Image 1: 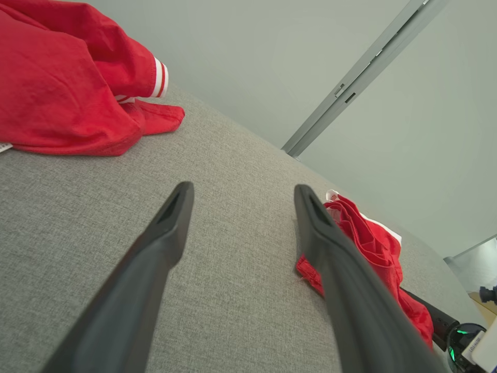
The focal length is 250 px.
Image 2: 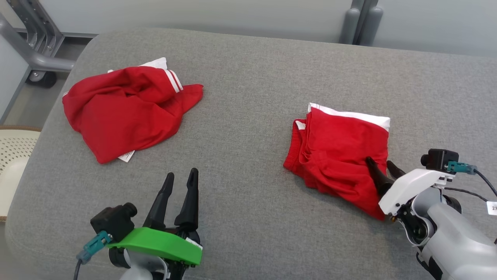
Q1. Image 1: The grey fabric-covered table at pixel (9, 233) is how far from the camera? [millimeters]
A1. 139mm.

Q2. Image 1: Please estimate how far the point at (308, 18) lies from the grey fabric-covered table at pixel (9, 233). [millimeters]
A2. 630mm.

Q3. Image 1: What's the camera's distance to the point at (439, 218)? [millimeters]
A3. 946mm.

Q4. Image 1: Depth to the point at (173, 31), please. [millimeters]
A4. 528mm.

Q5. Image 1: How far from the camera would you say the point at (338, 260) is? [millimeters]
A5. 78mm.

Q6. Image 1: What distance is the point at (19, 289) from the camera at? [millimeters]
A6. 128mm.

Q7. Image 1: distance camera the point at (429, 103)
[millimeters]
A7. 677mm.

